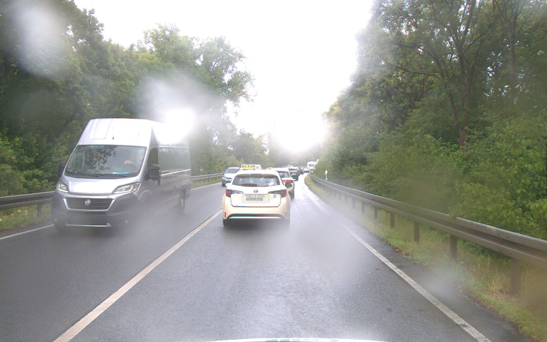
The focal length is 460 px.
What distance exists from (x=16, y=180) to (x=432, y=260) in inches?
597

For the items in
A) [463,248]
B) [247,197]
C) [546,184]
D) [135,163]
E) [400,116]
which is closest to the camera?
[546,184]

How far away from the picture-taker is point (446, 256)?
24.9ft

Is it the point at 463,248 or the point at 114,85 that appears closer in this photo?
the point at 463,248

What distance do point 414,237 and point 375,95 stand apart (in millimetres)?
22654

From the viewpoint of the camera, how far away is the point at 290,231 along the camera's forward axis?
36.1ft

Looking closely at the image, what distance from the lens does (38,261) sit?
7.50 meters

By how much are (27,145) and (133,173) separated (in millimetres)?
9996

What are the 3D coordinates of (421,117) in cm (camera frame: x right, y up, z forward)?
(686, 231, 2192)

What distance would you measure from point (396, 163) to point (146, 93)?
20.9m

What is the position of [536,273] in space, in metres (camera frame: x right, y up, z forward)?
(3.61, -1.40, 6.42)

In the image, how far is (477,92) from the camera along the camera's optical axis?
2174 cm

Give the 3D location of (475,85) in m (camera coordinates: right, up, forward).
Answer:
(9.09, 3.63, 21.22)

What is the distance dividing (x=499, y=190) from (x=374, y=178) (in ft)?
46.4

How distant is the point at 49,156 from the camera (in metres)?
19.0

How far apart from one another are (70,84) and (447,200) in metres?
16.4

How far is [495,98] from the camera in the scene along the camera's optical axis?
21771 mm

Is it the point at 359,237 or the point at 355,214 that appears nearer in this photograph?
the point at 359,237

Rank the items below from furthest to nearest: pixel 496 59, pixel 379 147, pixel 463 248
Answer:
1. pixel 379 147
2. pixel 496 59
3. pixel 463 248

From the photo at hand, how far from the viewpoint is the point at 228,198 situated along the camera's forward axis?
1118cm

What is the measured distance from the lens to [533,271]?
5.79 meters

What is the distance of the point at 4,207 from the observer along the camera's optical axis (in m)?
11.3
